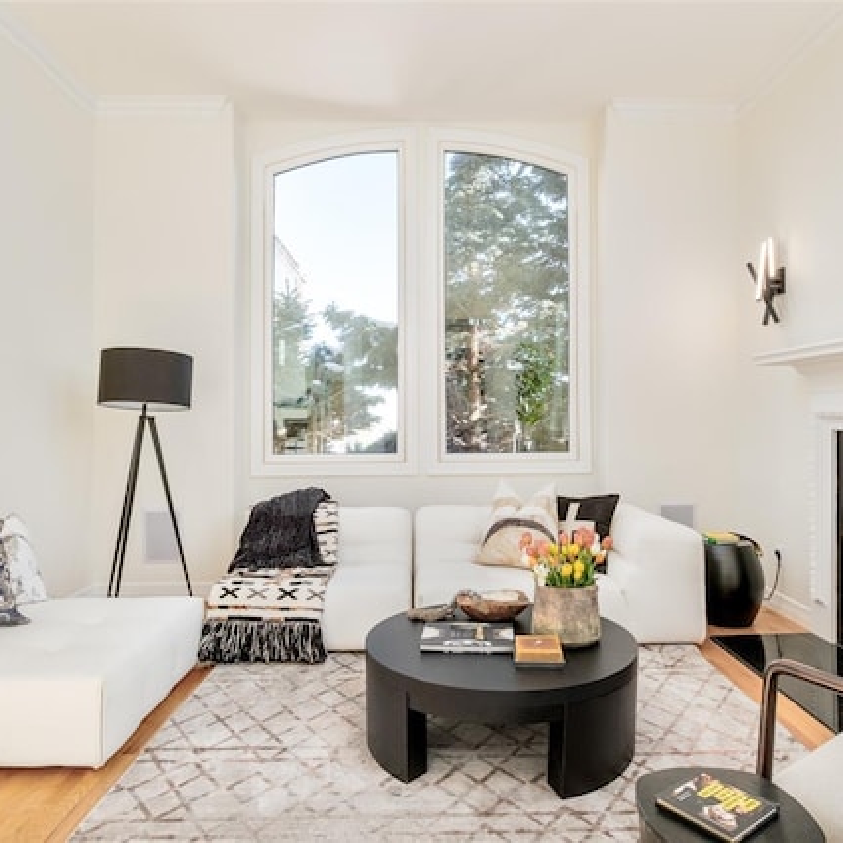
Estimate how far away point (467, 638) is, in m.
2.24
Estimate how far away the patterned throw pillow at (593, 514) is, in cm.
373.4
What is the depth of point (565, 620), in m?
2.21
